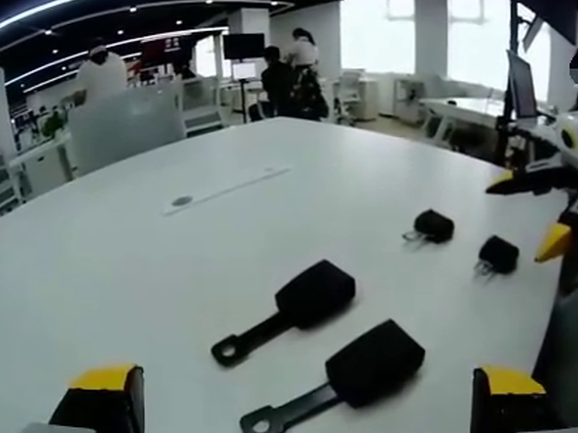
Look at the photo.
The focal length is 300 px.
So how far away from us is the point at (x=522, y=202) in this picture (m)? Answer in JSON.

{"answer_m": 0.463}

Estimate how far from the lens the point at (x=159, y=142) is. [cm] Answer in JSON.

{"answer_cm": 106.6}

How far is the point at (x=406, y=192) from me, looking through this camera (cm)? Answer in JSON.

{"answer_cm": 52.3}

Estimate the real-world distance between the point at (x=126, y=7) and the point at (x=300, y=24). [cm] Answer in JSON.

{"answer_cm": 358.9}

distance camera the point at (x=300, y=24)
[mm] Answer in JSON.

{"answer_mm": 5421}

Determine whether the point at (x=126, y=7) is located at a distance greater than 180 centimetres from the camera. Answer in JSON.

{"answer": true}

